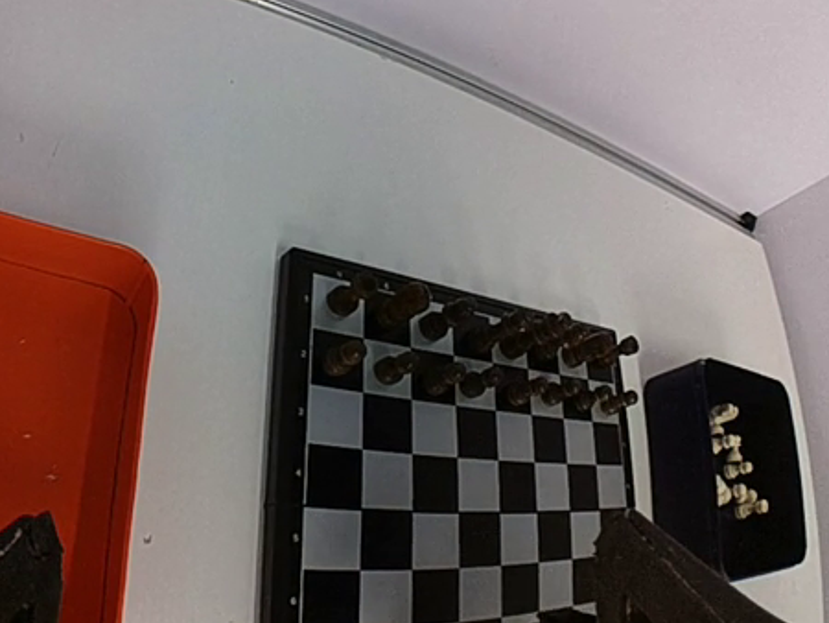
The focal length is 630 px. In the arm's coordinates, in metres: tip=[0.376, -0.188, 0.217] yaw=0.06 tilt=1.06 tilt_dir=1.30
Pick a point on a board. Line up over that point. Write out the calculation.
Board: at (430, 520)
Spot straight below the gripper: (125, 553)
Gap right in the picture ≈ 0.169 m
Gap up in the picture ≈ 0.024 m
Picture right, in the arm's axes = (cos(yaw), sin(yaw)) = (cos(0.06), sin(0.06)) = (0.998, 0.060)
Picture up, in the arm's axes = (-sin(yaw), cos(yaw)) = (-0.060, 0.998)
Move = gap right · picture right + gap up · picture up = 0.169 · (0.998, 0.060) + 0.024 · (-0.060, 0.998) = (0.167, 0.034) m
Goal = tip + move = (0.376, -0.188) + (0.167, 0.034) = (0.543, -0.154) m
Distance to move = √(0.167² + 0.034²) = 0.170 m
Lined up to begin with (within 0.02 m)? 0.170 ≥ 0.02, so no
